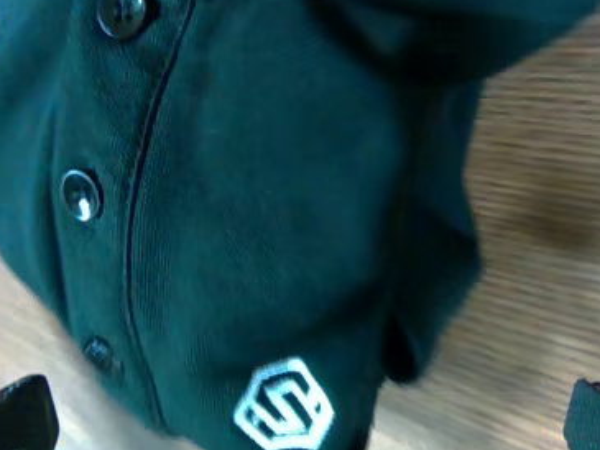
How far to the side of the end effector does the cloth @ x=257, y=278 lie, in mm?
left: 13
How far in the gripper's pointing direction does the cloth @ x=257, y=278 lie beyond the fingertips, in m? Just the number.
0.017
